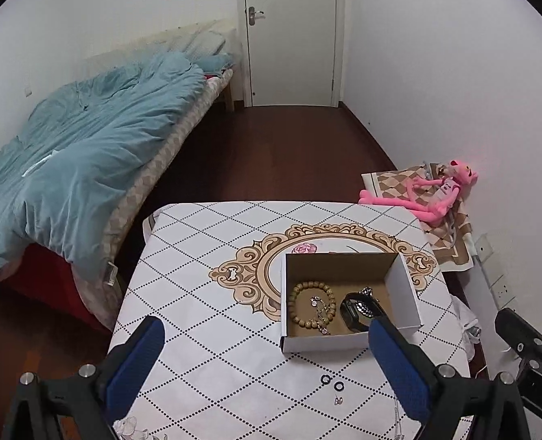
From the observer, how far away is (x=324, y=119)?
2.104m

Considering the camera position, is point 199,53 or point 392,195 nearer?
point 392,195

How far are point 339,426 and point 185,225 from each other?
1.467 ft

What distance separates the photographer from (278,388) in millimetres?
269

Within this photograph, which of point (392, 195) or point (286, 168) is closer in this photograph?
point (392, 195)

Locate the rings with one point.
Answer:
(338,386)

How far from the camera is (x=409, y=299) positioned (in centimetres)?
29.6

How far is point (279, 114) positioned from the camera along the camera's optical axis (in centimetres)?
218.8

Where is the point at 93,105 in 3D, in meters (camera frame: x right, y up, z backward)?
(-1.194, 0.830, -1.263)

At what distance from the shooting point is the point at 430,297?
35.5 cm

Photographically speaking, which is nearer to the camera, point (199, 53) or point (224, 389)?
point (224, 389)

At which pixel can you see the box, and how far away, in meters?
(324,342), 0.270 meters

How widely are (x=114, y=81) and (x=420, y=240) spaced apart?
2067mm

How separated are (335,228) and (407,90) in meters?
1.132

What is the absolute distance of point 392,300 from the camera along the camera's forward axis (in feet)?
1.143

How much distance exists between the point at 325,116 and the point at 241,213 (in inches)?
78.50

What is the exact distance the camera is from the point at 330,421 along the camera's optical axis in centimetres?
23.2

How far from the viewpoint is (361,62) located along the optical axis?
1627 mm

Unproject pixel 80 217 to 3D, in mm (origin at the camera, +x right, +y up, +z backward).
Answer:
(-374, 16, -388)
